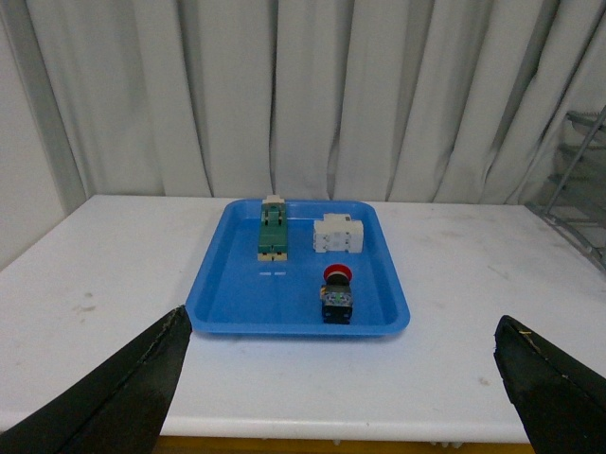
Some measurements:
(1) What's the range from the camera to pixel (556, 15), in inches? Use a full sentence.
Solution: In camera coordinates, pixel (556, 15) has a depth of 22.6 inches.
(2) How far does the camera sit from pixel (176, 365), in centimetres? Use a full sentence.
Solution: The camera is separated from pixel (176, 365) by 9.2 centimetres.
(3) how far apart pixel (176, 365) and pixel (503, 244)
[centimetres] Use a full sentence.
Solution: In the real scene, pixel (176, 365) and pixel (503, 244) are separated by 66.0 centimetres, point to point.
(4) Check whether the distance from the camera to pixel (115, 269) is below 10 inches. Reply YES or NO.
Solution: NO
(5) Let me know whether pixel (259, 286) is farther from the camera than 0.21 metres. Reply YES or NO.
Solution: YES
